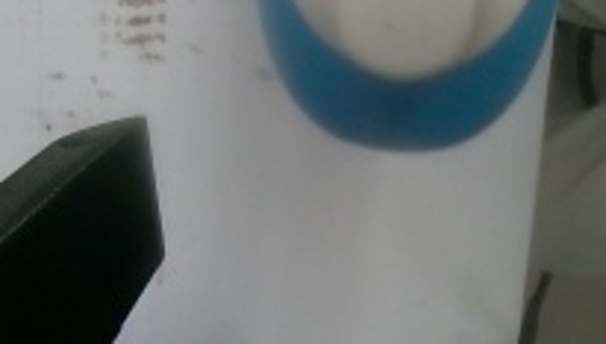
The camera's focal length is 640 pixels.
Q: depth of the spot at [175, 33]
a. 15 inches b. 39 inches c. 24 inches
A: a
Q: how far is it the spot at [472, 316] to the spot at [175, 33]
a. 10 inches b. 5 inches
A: a
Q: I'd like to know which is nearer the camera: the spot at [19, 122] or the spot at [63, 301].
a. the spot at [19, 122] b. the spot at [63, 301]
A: b
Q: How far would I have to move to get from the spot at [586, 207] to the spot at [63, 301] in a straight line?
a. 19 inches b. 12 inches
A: a
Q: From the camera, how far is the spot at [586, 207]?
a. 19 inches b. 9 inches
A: a
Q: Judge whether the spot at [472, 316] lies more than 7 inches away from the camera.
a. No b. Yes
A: b
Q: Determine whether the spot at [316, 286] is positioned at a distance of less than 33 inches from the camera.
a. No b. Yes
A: b
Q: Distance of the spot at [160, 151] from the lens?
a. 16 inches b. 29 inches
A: a
